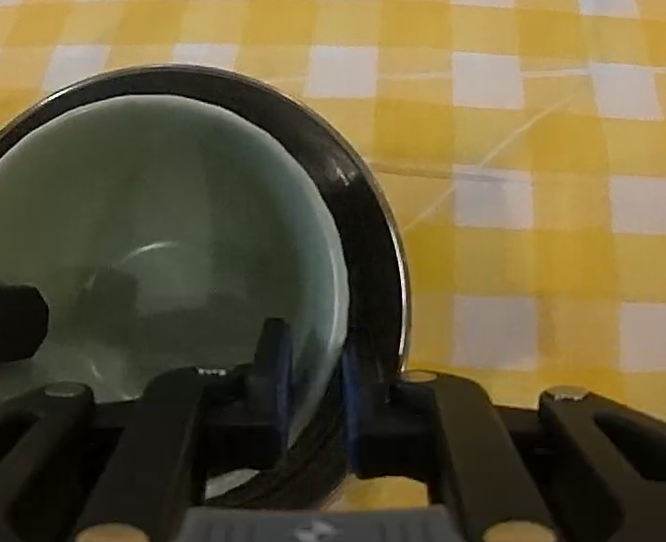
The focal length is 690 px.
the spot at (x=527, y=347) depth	9.2 in.
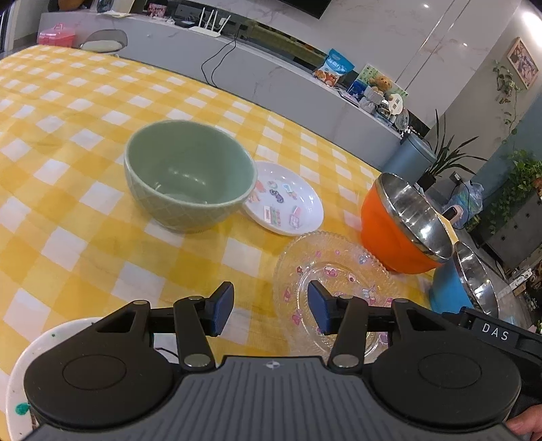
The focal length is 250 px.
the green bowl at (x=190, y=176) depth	8.1 in.
